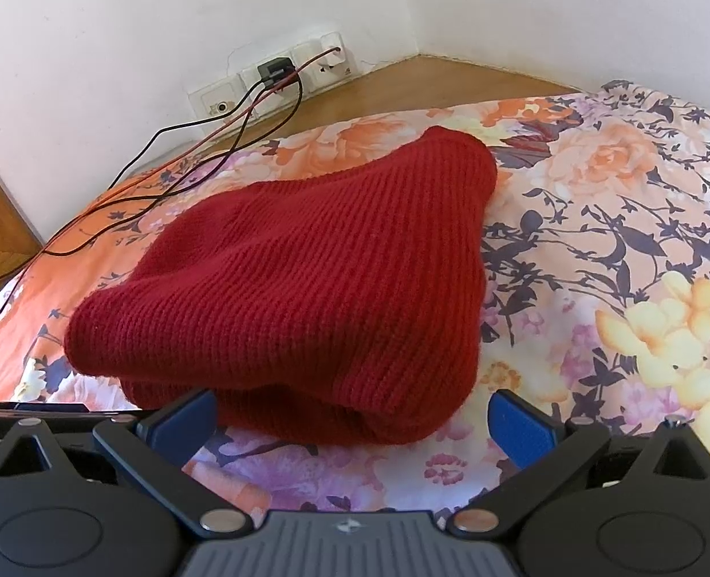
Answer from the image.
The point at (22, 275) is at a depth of 20.4 inches.
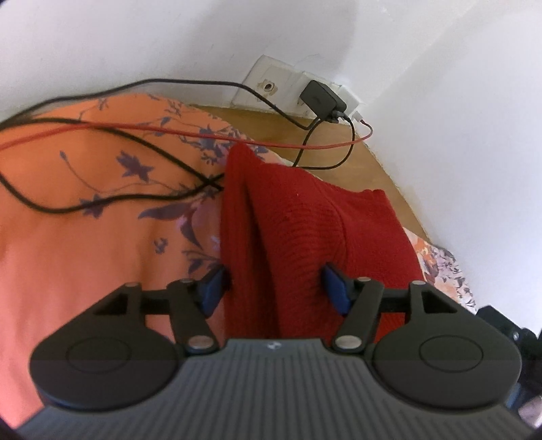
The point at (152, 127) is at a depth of 8.2 inches.
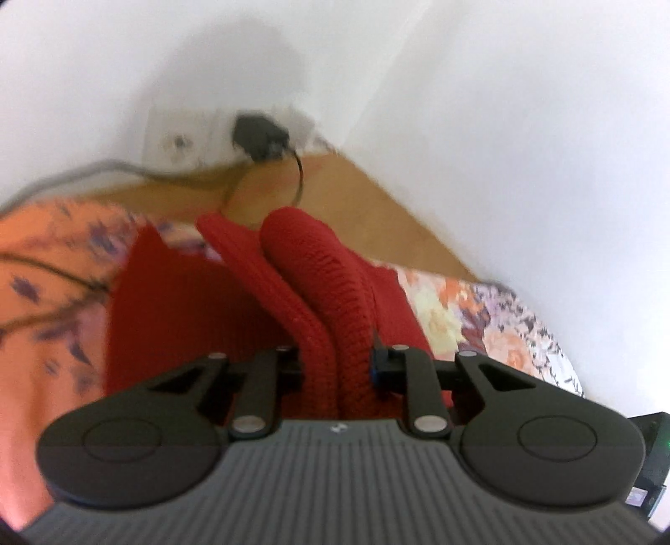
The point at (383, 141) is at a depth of 23.6 inches.
